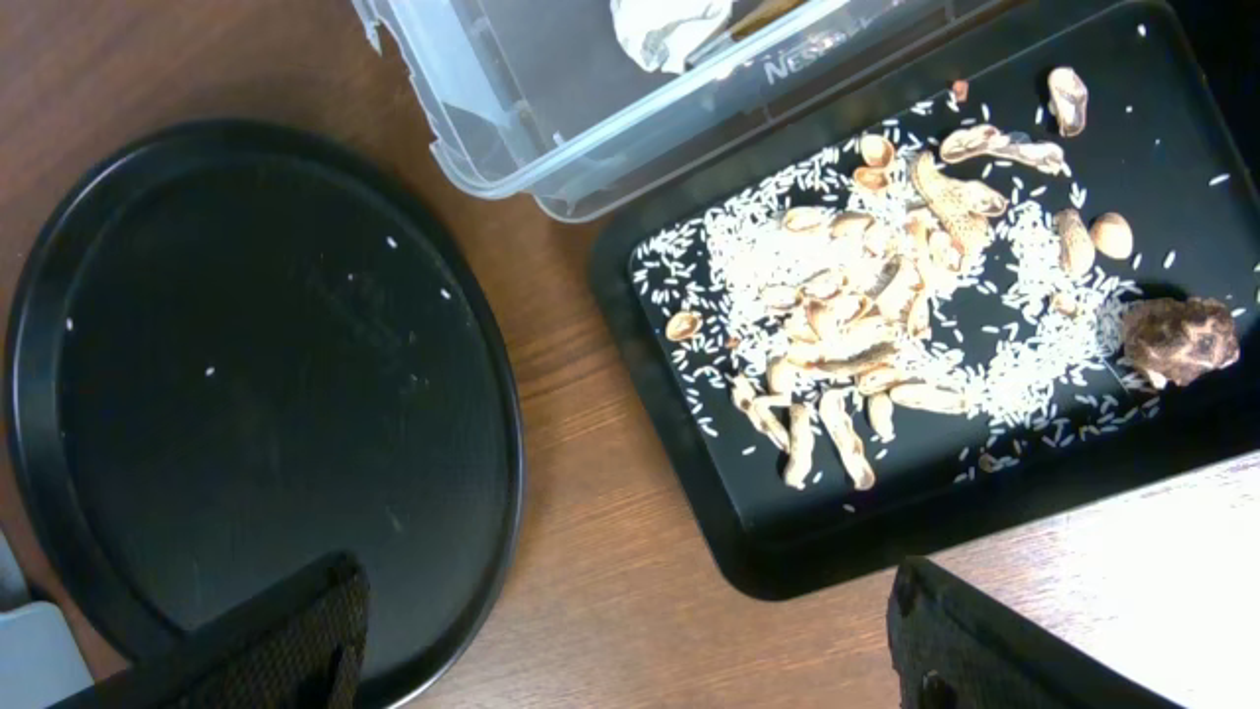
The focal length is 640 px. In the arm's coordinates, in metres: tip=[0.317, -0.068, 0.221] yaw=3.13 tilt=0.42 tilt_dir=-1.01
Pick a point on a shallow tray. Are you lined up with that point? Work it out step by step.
Shallow tray: pixel (794, 540)
Spot straight below the gripper: (735, 390)
Offset right in the picture ≈ 0.030 m
Offset up in the picture ≈ -0.074 m
Picture right, in the arm's axes = (cos(yaw), sin(yaw)) = (cos(3.13), sin(3.13)) = (-1.000, 0.012)
Picture up, in the arm's axes = (-sin(yaw), cos(yaw)) = (-0.012, -1.000)
Move = offset right × picture right + offset up × picture up = 0.030 × (-1.000, 0.012) + (-0.074) × (-0.012, -1.000) = (-0.029, 0.074) m
Goal = tip + move = (0.317, -0.068) + (-0.029, 0.074) = (0.288, 0.006) m
Distance to move = √((-0.029)² + 0.074²) = 0.079 m
Lined up (within 0.02 m)? 0.079 ≥ 0.02, so no
